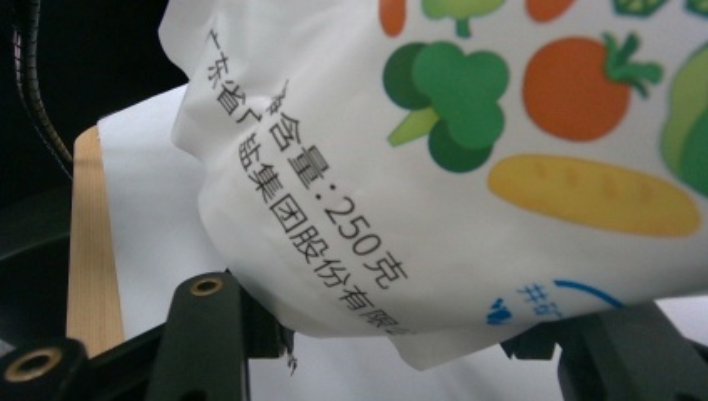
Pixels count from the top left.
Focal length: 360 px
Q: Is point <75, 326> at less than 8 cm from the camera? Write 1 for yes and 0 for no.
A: 0
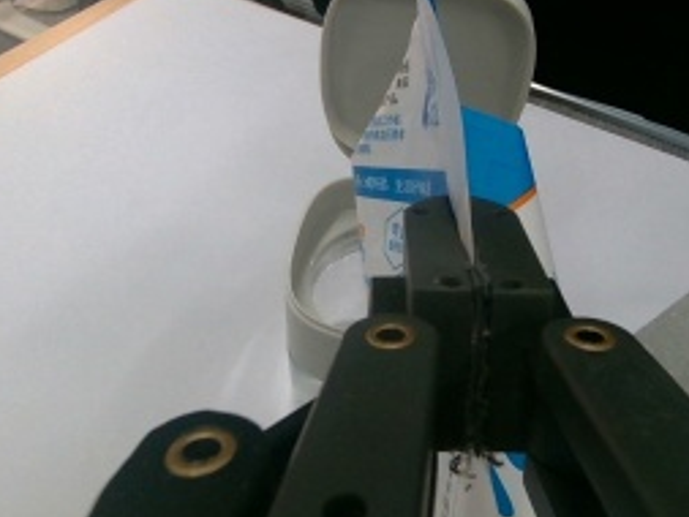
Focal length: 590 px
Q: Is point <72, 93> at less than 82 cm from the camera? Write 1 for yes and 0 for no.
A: 1
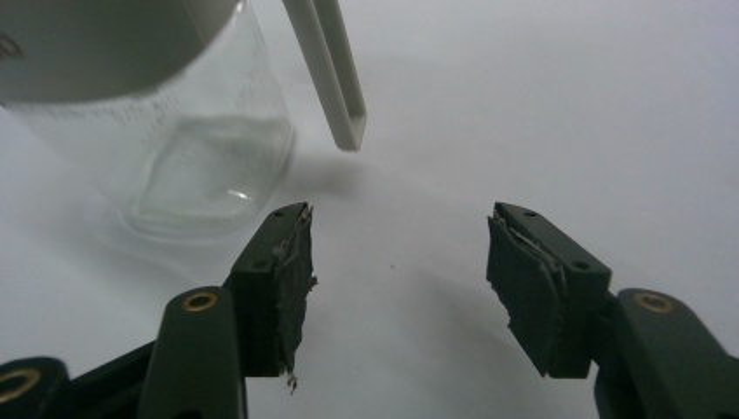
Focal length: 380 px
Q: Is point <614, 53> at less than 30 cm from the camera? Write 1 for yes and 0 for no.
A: 1
